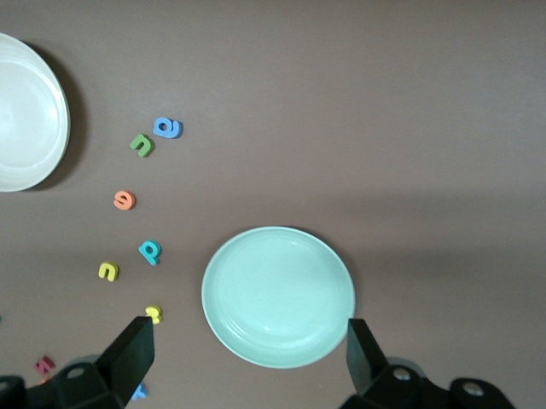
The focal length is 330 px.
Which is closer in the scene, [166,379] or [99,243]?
[99,243]

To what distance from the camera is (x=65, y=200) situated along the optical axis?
1.513 ft

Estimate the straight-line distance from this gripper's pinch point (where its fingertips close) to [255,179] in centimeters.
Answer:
28.2

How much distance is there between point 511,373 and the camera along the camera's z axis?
17.33 inches

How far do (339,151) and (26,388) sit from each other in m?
0.368

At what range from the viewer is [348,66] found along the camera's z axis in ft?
1.292

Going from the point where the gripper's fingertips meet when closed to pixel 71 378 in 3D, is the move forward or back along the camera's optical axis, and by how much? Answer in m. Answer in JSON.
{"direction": "back", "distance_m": 0.062}

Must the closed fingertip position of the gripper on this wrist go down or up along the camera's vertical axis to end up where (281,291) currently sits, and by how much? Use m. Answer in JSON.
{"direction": "down", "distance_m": 0.057}

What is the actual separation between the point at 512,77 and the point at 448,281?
0.845 feet

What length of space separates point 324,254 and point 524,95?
0.298 meters

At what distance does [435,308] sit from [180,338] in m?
0.360

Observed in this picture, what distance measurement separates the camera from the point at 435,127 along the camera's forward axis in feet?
1.299

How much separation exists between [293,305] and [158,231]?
0.212m

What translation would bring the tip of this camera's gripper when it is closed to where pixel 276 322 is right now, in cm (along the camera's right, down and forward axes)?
(1.3, 10.3, 29.5)

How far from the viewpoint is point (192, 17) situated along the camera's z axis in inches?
15.83

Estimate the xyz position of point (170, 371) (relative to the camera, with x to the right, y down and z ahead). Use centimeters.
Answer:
(-15.8, 25.0, 49.5)

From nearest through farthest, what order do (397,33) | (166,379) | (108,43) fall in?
(397,33) < (108,43) < (166,379)

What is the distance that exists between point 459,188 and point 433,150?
58 millimetres

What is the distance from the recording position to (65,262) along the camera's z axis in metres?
0.479

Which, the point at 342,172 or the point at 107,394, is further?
the point at 342,172

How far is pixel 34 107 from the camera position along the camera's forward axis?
0.430 meters

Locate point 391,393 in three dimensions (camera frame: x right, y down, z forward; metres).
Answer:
(0.034, 0.055, 0.096)

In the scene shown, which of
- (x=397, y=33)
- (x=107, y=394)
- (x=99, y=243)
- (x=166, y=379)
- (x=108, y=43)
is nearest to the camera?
(x=107, y=394)

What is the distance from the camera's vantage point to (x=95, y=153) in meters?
0.445

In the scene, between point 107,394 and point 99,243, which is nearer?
point 107,394

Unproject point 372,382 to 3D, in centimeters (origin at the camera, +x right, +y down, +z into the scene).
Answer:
(3.3, 6.0, 11.1)

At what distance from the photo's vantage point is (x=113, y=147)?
1.446 ft
